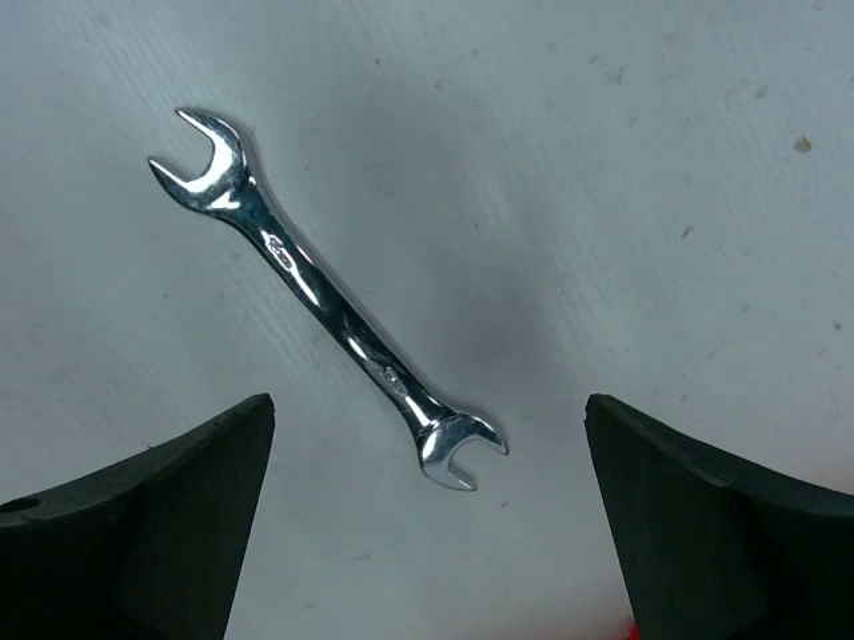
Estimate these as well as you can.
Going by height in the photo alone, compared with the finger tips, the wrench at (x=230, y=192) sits higher.
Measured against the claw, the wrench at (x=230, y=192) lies left.
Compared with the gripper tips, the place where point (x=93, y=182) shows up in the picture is higher.
